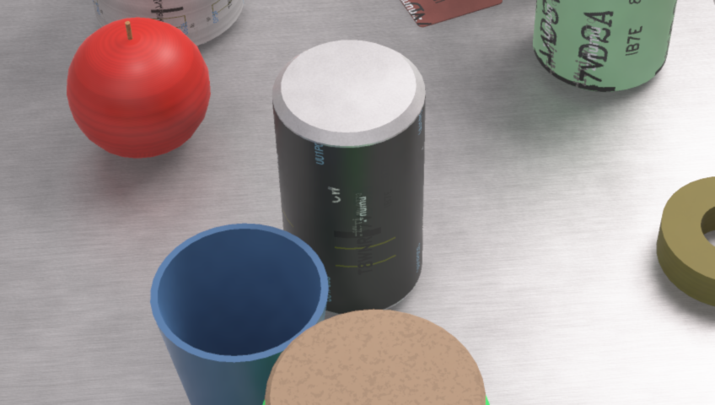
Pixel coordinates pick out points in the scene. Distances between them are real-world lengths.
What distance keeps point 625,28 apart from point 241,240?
0.828 feet

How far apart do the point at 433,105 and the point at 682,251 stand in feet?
0.549

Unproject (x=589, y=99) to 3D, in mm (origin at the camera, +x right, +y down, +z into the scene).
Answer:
(126, -55, 798)

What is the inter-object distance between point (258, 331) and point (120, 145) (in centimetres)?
13.9

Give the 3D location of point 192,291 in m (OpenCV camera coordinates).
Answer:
(-0.071, 0.038, 0.635)

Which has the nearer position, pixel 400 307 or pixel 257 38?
pixel 400 307

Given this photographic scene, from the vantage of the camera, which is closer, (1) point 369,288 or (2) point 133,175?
(1) point 369,288

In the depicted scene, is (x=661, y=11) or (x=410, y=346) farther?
(x=661, y=11)

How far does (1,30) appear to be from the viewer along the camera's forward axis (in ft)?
2.777

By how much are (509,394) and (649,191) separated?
14.7 centimetres

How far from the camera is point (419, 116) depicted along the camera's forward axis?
0.626m

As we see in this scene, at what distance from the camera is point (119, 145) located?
2.437 ft

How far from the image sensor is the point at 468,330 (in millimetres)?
694

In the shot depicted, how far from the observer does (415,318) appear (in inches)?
22.46

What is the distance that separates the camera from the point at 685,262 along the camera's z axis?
69.4 cm

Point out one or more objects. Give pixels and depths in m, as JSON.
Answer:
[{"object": "can", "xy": [354, 168], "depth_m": 0.622}]

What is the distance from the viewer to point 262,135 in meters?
0.785

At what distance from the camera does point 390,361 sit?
0.557 m
